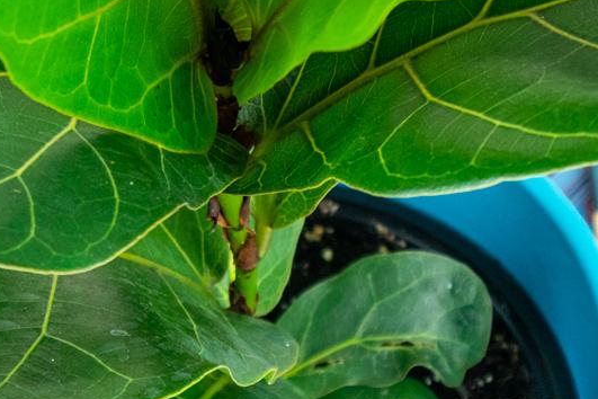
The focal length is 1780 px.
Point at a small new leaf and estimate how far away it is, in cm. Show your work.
Location: (389, 322)
Endpoints: (299, 343), (490, 302)
Apparent size = √((490 - 299)² + (343 - 302)²) = 195 px
True size ≈ 5.7 cm
Depth = focal length · true size / apparent size = 1780 · 5.7 / 195 = 52.0 cm
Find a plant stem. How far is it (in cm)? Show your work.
Location: (242, 253)
Endpoints: (235, 195), (249, 315)
Apparent size = √((249 - 235)² + (315 - 195)²) = 121 px
True size ≈ 2.9 cm
Depth = focal length · true size / apparent size = 1780 · 2.9 / 121 = 42.7 cm
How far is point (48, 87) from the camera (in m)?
0.322
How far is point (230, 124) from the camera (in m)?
0.394
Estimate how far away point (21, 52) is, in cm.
31.4
